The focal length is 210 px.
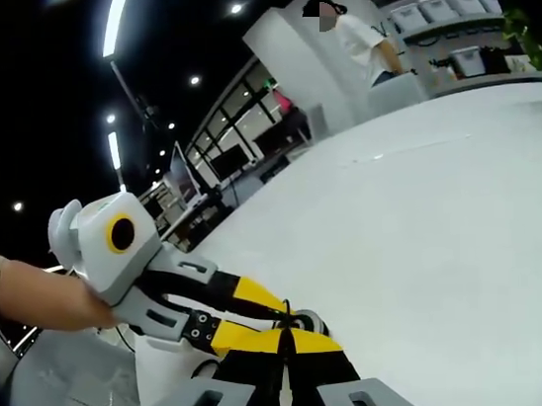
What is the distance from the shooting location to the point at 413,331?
86mm

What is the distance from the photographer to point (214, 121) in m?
3.934

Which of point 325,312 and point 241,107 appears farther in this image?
point 241,107

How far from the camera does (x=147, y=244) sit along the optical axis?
0.139 metres

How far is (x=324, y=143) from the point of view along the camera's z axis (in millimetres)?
960

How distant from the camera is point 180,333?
10.6 centimetres

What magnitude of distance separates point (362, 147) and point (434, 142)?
24.1cm

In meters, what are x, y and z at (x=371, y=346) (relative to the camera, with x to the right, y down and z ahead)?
(0.062, 0.089, 0.097)

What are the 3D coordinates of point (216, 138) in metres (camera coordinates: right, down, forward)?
(-1.157, -1.362, 4.153)

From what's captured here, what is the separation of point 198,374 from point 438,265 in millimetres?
242

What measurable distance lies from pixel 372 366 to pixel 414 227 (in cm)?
13.3

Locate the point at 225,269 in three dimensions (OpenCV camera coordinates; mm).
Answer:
(-82, 115, 349)

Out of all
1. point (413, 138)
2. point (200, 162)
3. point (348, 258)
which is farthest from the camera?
point (200, 162)

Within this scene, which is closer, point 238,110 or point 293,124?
point 293,124

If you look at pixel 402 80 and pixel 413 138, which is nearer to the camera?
pixel 413 138

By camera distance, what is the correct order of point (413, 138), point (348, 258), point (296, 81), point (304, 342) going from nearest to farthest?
point (304, 342) < point (348, 258) < point (413, 138) < point (296, 81)

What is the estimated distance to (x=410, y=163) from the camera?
27.5 cm

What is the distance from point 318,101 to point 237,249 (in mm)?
2059

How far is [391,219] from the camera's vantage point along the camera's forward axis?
0.196 metres

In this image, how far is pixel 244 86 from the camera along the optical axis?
10.486ft

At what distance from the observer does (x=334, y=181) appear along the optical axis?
409mm

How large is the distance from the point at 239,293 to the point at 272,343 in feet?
0.216

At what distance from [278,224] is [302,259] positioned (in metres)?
0.148
